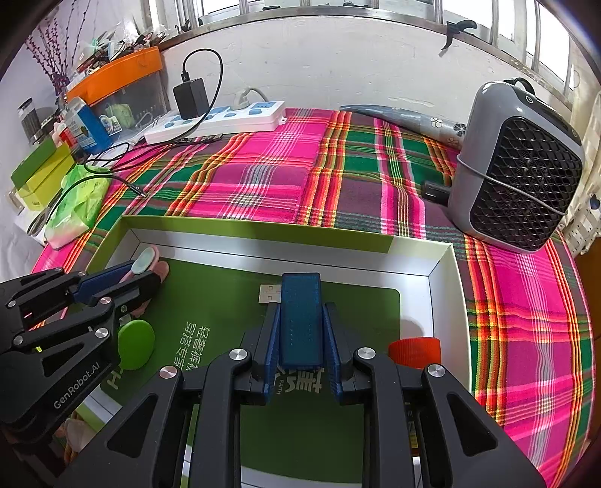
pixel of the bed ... No bed visible.
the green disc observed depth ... 99 mm.
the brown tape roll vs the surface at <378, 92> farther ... Not found.
